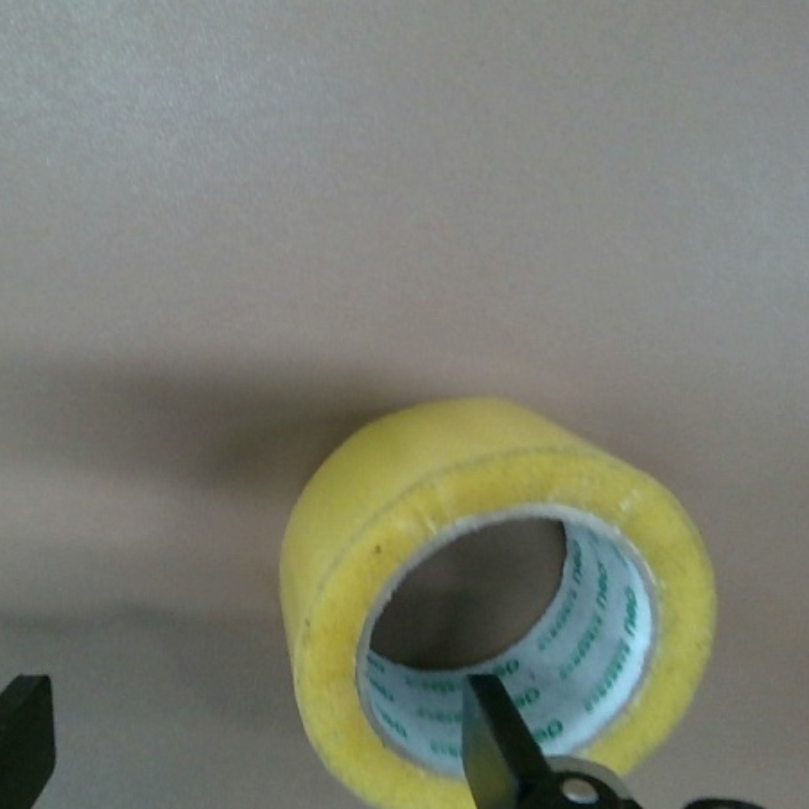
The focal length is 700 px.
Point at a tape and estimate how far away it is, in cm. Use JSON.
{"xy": [603, 678], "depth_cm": 18.7}
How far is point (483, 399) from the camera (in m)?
0.20
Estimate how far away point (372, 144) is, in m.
0.18
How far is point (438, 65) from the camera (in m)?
0.17
